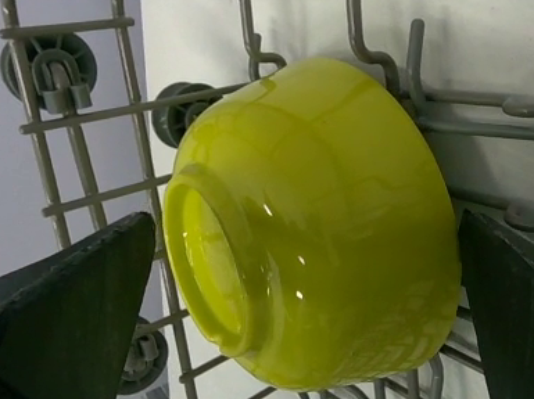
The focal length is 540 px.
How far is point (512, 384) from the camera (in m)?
0.105
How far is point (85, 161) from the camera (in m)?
0.187
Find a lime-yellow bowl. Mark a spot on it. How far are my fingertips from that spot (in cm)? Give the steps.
Where the fingertips would meet: at (302, 251), depth ≈ 14.8 cm
Lime-yellow bowl: at (309, 223), depth ≈ 12.2 cm
Ahead = object depth - fingertip depth = 12.2 - 14.8 = -2.6 cm
Right of the fingertips ≈ 0.3 cm
Down from the fingertips ≈ -1.0 cm
Distance = √(ahead² + right² + down²) = √((-2.6)² + 0.3² + (-1.0)²) = 2.8 cm
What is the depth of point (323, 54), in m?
0.193
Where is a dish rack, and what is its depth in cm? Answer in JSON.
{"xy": [53, 85], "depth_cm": 17.7}
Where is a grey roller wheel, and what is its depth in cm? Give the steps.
Location: (149, 352)
Edge pixels: (137, 393), (155, 332)
Size in the image = √((155 - 137)² + (393 - 332)²) = 64 px
Actual size ≈ 2.5 cm
Distance = focal length × actual size / size in the image = 540 × 2.5 / 64 = 21.1 cm
